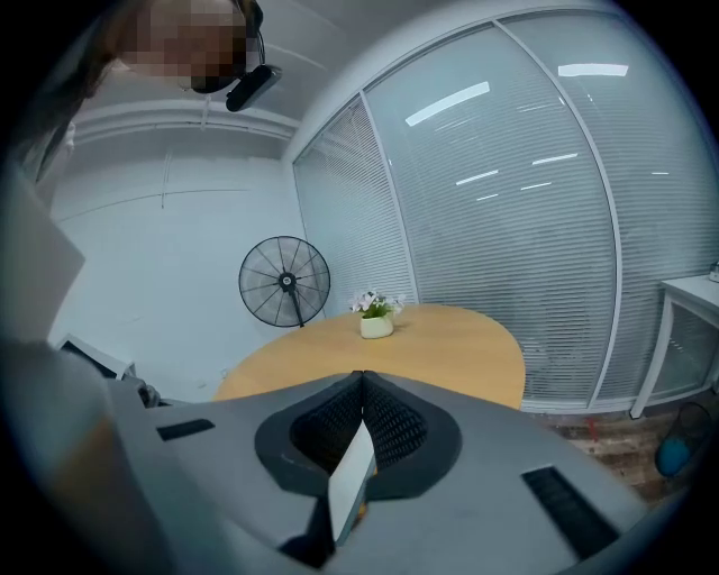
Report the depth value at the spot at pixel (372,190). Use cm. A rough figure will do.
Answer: 104 centimetres.
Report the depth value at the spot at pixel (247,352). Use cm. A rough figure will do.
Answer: 132 centimetres.
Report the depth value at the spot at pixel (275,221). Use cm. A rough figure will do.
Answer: 157 centimetres.
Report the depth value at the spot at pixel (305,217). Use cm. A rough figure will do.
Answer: 160 centimetres.
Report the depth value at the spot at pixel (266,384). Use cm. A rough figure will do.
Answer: 41 centimetres.
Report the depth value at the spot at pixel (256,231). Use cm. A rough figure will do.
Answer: 145 centimetres.
